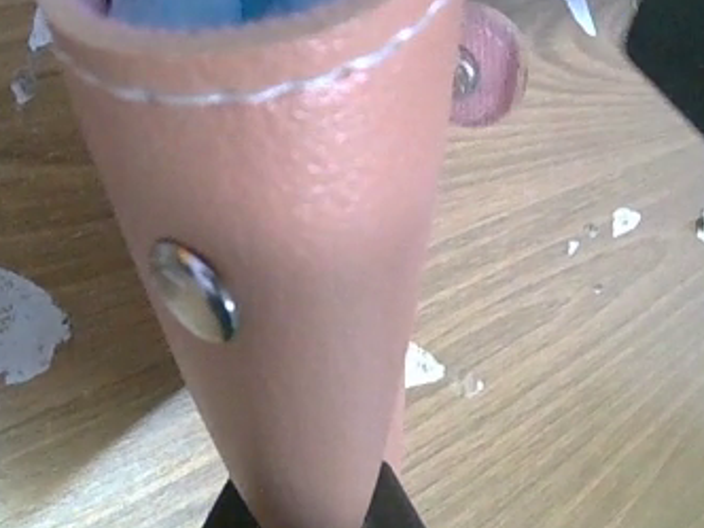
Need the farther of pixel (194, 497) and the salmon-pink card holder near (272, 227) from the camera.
pixel (194, 497)
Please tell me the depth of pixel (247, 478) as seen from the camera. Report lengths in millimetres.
approximately 72 millimetres
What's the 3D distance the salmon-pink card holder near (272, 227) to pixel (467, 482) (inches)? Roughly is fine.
approximately 7 inches
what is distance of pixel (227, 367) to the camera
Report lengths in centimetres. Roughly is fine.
approximately 6 centimetres
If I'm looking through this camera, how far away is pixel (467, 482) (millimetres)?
approximately 212 millimetres
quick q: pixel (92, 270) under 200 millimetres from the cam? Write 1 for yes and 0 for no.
1
